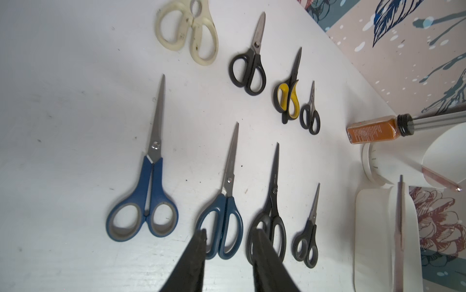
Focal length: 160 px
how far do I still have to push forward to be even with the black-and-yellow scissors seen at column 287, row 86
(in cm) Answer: 25.3 centimetres
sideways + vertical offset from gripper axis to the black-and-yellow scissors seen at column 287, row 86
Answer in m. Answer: right 0.106 metres and up 0.038 metres
